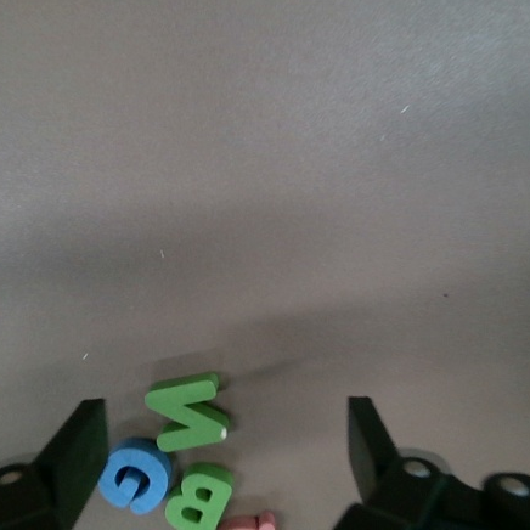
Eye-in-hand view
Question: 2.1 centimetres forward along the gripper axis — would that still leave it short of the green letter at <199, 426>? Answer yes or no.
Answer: yes

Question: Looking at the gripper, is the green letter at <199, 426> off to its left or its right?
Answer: Left, as far as I can tell.

